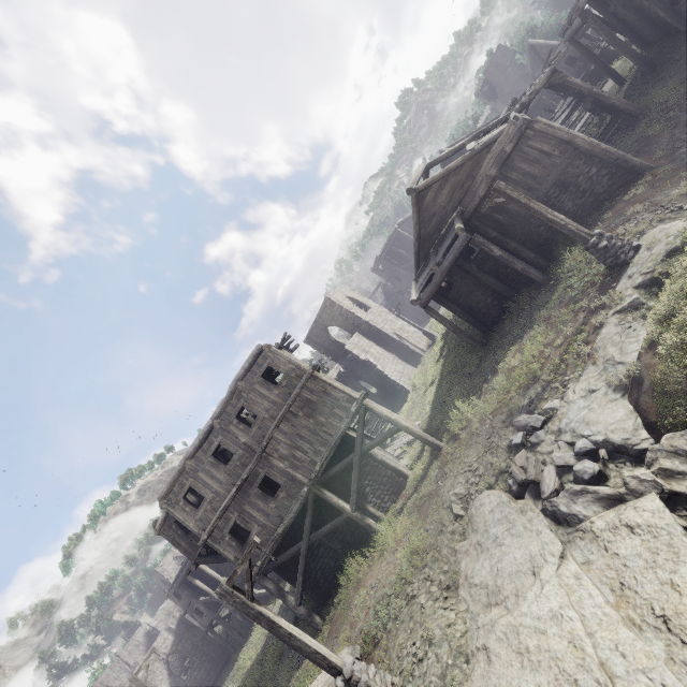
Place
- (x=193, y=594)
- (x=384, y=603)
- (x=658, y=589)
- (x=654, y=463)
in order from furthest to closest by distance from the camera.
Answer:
1. (x=193, y=594)
2. (x=384, y=603)
3. (x=654, y=463)
4. (x=658, y=589)

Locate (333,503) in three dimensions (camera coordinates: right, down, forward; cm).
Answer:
(-48, 748, 1602)

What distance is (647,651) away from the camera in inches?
179

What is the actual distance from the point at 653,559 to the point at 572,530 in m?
1.92

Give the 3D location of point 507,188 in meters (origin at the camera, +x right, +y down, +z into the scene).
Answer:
(5.44, -5.15, 11.41)

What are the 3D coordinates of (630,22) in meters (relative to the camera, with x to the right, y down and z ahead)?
(18.19, -20.37, 21.77)

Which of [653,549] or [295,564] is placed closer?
[653,549]

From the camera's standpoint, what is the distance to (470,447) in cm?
1352

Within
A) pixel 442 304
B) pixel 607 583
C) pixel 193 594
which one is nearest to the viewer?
pixel 607 583

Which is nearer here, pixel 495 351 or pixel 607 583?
pixel 607 583

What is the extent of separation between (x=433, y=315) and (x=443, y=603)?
13406mm

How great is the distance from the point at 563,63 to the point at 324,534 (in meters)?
45.4

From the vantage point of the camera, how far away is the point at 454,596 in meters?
8.89

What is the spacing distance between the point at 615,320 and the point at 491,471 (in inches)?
231

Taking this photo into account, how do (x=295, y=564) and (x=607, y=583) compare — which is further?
(x=295, y=564)

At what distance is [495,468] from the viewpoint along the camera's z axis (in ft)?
35.6

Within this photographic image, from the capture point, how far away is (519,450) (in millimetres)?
10477

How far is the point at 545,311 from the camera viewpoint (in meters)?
14.1

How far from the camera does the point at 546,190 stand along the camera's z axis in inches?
631

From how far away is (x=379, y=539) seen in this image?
15.2 metres

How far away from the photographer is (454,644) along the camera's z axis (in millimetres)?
7523

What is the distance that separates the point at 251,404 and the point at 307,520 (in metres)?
6.03

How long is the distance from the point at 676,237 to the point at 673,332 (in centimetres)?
397
